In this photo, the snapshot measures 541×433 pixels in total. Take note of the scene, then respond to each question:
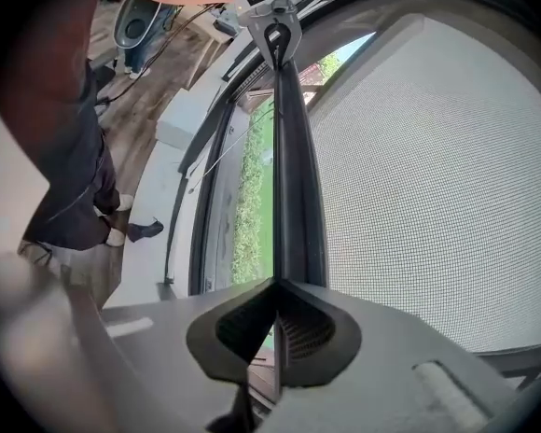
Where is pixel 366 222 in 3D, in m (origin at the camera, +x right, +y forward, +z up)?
(0.214, 0.276, -0.015)

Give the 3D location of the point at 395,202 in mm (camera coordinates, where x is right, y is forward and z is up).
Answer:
(248, 219, 25)

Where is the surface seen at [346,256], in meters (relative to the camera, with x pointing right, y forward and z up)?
(0.183, 0.308, -0.098)

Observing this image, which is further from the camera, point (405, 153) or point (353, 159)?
point (353, 159)

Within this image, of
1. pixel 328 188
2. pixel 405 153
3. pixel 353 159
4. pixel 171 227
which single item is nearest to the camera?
pixel 405 153

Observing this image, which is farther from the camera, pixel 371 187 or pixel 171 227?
pixel 171 227

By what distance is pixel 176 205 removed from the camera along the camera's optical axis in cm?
100.2

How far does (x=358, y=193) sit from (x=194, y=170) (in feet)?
3.333

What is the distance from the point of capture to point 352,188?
0.322 meters

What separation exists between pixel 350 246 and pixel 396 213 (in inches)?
5.16

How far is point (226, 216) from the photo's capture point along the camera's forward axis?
417 mm

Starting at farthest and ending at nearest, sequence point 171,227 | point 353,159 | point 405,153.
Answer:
point 171,227, point 353,159, point 405,153

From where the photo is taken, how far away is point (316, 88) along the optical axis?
40.2 centimetres

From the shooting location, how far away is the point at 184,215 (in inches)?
34.72

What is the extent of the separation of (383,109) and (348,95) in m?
0.165

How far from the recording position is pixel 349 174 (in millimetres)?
334

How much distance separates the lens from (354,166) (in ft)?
1.047

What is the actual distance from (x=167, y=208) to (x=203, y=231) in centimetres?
88.0

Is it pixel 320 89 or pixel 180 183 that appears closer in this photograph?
pixel 320 89

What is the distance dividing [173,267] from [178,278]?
16.1 centimetres

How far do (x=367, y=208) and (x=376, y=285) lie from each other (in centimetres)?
16.7

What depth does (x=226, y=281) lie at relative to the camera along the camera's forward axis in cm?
37.1

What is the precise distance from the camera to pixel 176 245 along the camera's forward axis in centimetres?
89.5
